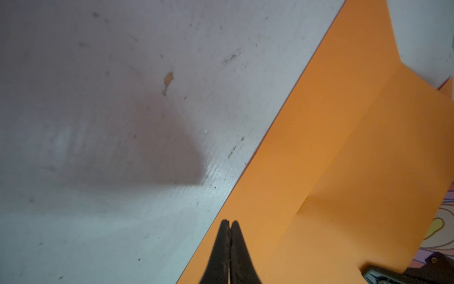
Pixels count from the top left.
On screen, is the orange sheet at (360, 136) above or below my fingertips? Above.
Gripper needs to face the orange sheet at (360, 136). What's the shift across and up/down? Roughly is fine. Right by 135 mm and up by 18 mm.
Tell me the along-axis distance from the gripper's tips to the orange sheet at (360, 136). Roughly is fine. 84 mm.
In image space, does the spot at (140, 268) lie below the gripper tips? Yes.
